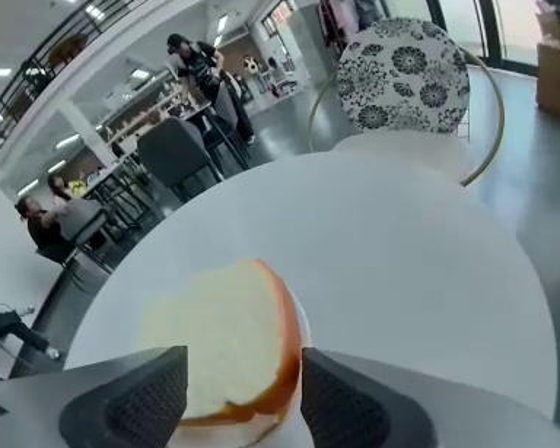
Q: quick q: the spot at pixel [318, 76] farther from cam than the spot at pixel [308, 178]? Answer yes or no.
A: yes
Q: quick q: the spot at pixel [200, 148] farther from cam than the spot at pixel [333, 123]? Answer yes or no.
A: no
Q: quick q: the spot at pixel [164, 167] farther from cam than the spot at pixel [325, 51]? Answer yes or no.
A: no
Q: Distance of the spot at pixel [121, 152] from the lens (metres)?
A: 3.61 metres
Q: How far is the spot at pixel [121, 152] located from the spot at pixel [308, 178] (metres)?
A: 4.80 metres
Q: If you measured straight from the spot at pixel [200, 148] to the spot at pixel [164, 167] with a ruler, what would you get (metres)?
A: 0.28 metres
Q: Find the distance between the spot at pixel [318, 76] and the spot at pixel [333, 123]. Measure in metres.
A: 3.24 metres
